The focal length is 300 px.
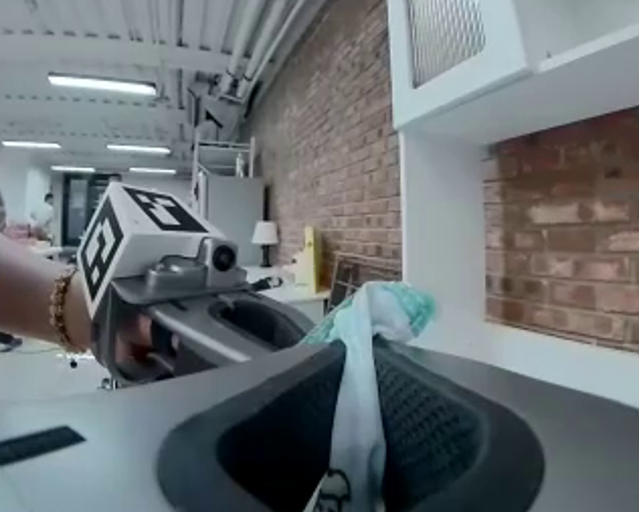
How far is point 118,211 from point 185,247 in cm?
4.7

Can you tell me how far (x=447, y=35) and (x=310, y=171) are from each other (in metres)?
1.452

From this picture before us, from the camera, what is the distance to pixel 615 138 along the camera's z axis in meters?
0.382

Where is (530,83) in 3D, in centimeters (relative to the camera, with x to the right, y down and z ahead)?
(28.1, -22.1, 30.1)

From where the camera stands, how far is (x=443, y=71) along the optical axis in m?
0.407

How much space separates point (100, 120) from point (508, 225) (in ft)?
15.233

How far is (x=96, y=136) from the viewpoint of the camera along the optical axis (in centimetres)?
364.5

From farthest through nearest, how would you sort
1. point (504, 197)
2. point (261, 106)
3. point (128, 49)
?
point (261, 106), point (128, 49), point (504, 197)

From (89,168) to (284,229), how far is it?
3424 mm

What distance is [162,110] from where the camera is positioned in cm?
334.2

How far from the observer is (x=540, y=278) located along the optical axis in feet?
1.907

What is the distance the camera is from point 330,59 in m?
1.481

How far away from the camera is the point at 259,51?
80.52 inches

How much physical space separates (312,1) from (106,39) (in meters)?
2.125

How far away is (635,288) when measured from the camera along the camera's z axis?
15.40 inches

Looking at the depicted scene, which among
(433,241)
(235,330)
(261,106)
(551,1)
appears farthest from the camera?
(261,106)

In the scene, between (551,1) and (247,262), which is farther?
(247,262)

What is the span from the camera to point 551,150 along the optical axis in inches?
20.21

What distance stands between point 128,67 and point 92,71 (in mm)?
440

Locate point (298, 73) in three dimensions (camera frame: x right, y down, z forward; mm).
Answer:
(-186, -1317, 1970)

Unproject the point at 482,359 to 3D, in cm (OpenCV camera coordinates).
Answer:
(37.0, 25.5, 65.1)

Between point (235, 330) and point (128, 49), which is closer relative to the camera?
point (235, 330)

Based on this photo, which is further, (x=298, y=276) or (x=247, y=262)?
(x=247, y=262)
